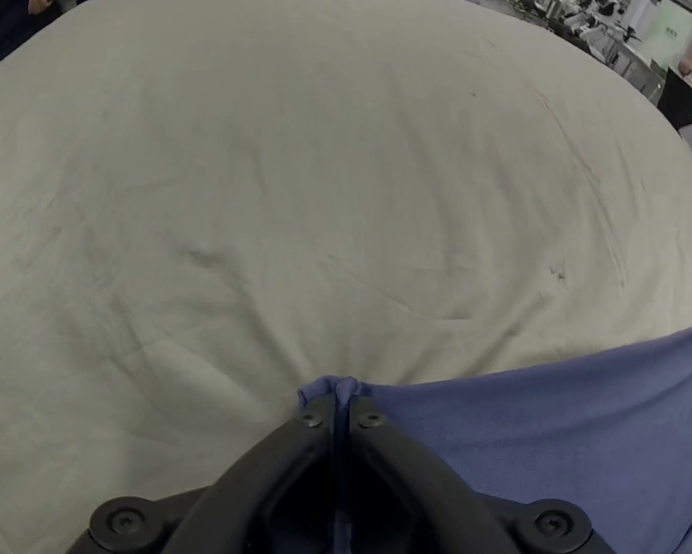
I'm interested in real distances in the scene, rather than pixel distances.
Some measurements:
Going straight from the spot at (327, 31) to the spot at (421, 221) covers 23.8 centimetres.
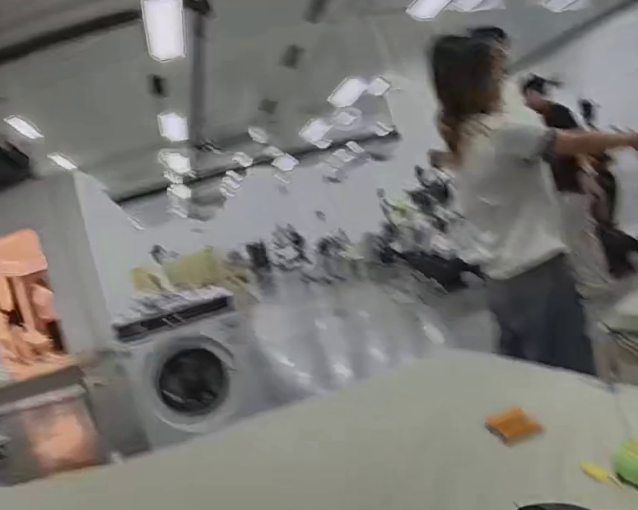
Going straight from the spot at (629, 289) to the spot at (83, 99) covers 900.2 centimetres.
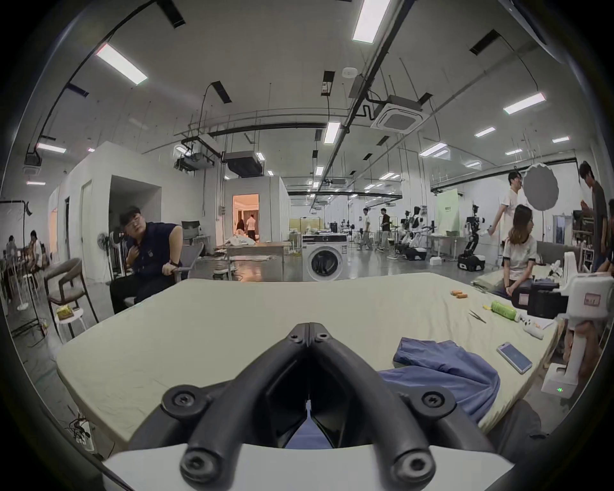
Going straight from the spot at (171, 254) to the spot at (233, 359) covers 110.8 centimetres.
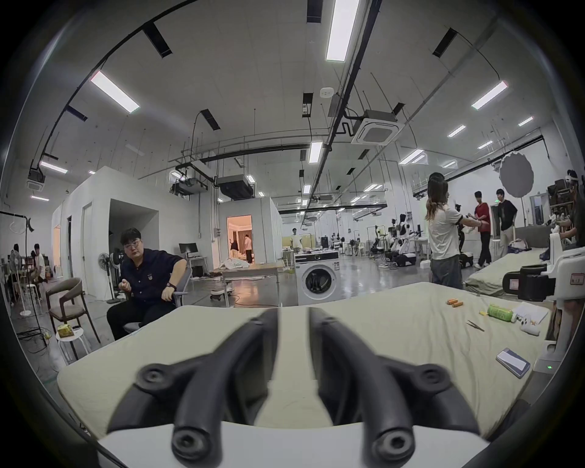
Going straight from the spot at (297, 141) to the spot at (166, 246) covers 630.3 centimetres.
